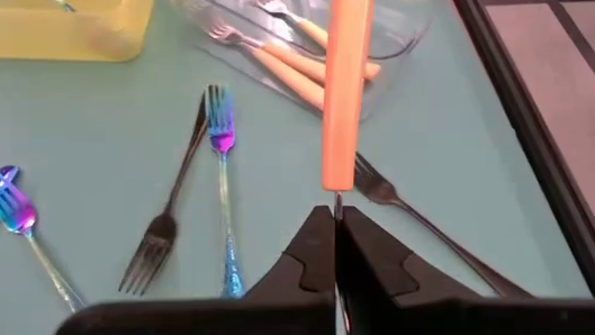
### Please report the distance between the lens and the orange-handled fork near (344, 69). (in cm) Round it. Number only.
9

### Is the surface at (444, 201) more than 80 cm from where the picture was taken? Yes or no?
no

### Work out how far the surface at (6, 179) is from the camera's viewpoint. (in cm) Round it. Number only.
30

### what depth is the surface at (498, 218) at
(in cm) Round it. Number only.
32

